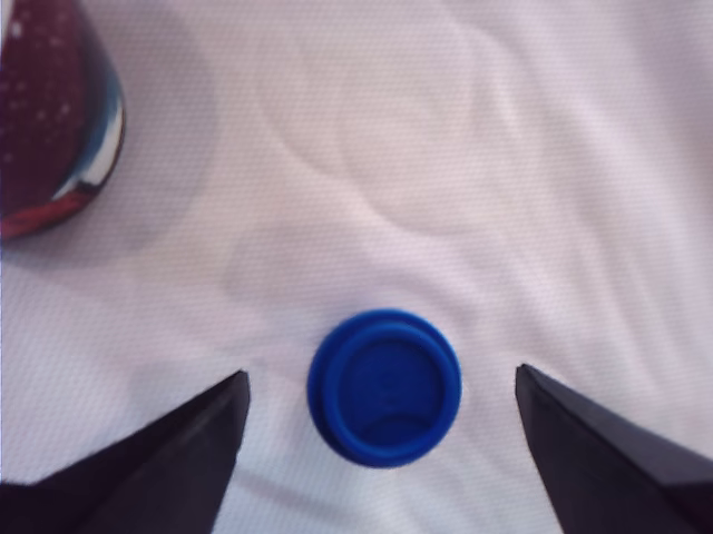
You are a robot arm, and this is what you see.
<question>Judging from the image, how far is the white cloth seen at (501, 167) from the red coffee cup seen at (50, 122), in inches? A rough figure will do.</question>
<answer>approximately 5 in</answer>
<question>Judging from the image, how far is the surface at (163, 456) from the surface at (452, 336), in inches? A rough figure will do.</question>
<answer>approximately 4 in</answer>
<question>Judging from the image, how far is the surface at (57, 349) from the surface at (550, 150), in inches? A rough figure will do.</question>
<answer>approximately 7 in</answer>
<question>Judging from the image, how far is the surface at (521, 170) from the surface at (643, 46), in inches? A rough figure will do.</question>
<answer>approximately 3 in</answer>
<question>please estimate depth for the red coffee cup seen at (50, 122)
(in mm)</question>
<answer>approximately 98 mm</answer>
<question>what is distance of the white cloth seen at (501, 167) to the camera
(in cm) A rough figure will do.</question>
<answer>approximately 18 cm</answer>
